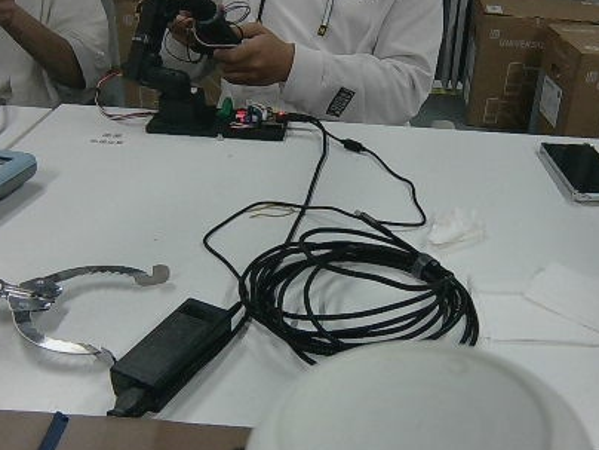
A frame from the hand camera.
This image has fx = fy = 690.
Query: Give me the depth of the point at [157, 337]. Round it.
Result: Close to 58 cm.
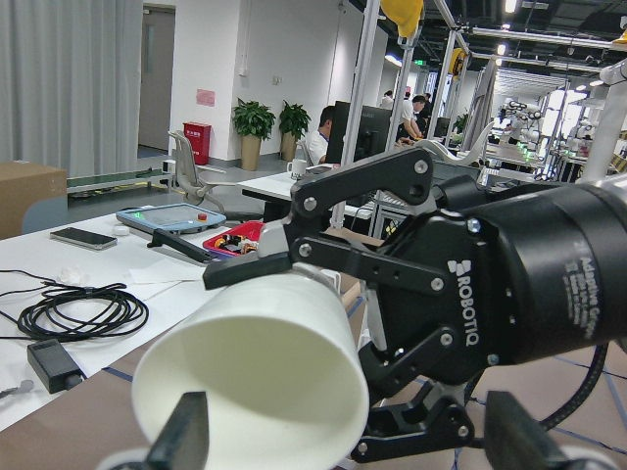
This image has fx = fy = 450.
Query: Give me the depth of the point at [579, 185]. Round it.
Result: Close to 20 cm.
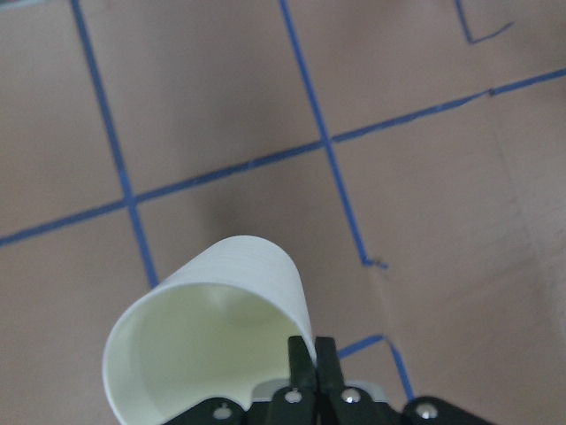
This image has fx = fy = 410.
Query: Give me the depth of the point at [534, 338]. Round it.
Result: Close to 53 cm.
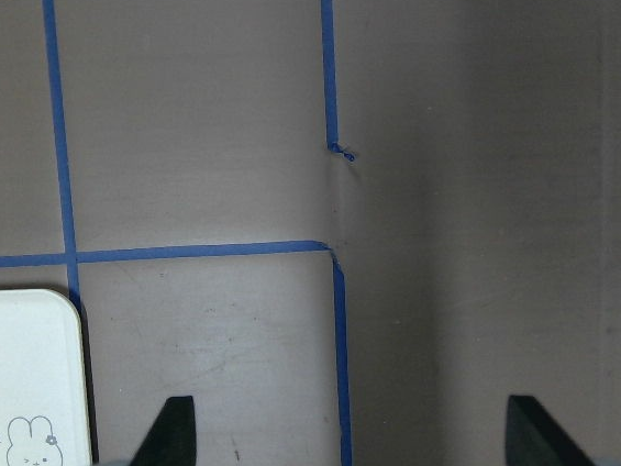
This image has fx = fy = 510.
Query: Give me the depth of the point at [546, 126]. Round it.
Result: Close to 44 cm.
